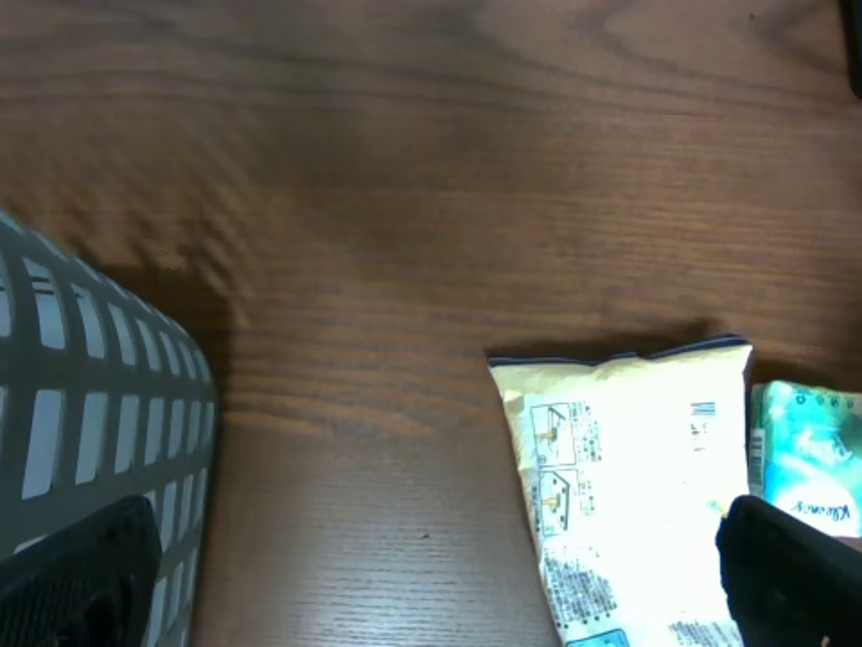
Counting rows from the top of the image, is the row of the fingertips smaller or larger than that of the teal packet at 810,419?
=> larger
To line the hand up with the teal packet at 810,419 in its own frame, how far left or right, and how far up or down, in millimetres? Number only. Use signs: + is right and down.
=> 194, 103
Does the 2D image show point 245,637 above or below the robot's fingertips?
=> below
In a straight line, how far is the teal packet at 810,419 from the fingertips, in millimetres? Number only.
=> 281
